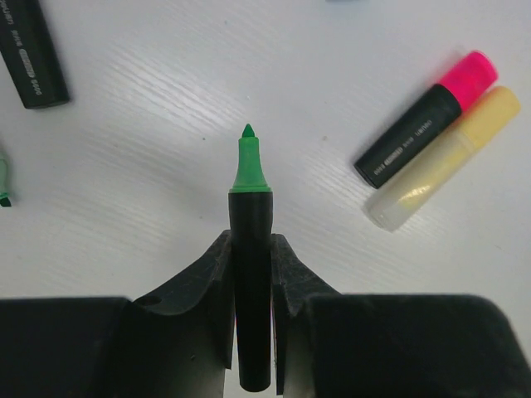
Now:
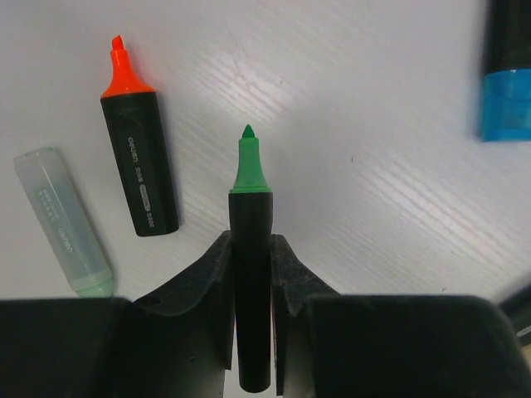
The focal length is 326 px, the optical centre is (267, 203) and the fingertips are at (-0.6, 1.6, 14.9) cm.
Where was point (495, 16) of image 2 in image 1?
out of view
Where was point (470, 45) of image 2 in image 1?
out of view
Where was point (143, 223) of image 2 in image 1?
[28, 91]
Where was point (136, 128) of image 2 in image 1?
out of view
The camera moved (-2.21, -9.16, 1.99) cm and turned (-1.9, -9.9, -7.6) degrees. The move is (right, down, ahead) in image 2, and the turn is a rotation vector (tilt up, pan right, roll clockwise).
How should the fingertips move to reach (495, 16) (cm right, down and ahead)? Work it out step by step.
Same point in image 1: out of view, so can't triangulate
Depth ≈ 14.8 cm
Right of the camera ≈ 10.5 cm
Down from the camera ≈ -8.6 cm
Offset = (right, down, depth) − fingertips = (10.5, -8.6, 14.8) − (-0.6, 1.6, 14.9) = (11.1, -10.2, -0.1) cm
If I closed now, would that point be between the fingertips? no
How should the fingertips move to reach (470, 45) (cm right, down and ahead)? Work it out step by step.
Same point in image 1: out of view, so can't triangulate
Depth ≈ 15.5 cm
Right of the camera ≈ 9.8 cm
Down from the camera ≈ -7.7 cm
Offset = (right, down, depth) − fingertips = (9.8, -7.7, 15.5) − (-0.6, 1.6, 14.9) = (10.4, -9.3, 0.6) cm
If I closed now, would that point be between the fingertips? no
